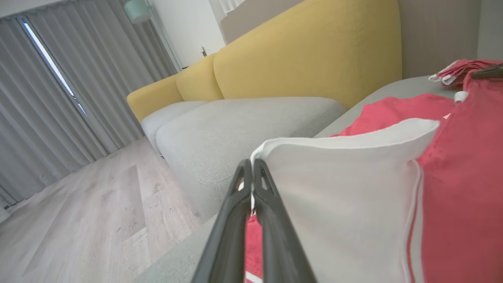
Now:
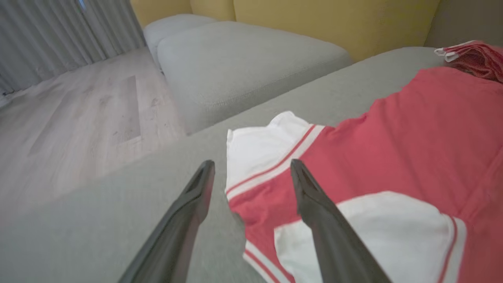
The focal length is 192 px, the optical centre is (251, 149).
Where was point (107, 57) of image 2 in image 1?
[108, 153]
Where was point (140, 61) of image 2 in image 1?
[139, 150]
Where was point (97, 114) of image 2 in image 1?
[99, 211]
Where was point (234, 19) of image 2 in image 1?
[222, 97]
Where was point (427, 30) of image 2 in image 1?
[400, 65]
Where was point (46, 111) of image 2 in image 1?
[48, 218]
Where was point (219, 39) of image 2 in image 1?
[213, 116]
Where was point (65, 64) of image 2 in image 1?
[68, 167]
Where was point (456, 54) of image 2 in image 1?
[452, 76]
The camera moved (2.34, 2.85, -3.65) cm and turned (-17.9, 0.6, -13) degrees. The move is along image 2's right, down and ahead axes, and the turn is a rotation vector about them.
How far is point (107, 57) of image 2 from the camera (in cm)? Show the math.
In image 1: (108, 153)
Lens distortion: too large to triangulate
Depth ≈ 270.5 cm
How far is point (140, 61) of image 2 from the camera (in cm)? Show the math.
In image 1: (139, 150)
Lens distortion: small
With the camera's turn undone = (139, 150) rotated by (17.9, -0.6, 13) degrees = (138, 60)
Parallax in x = 138 − 140 = -2 px, too small to triangulate
Depth ≈ 219.3 cm
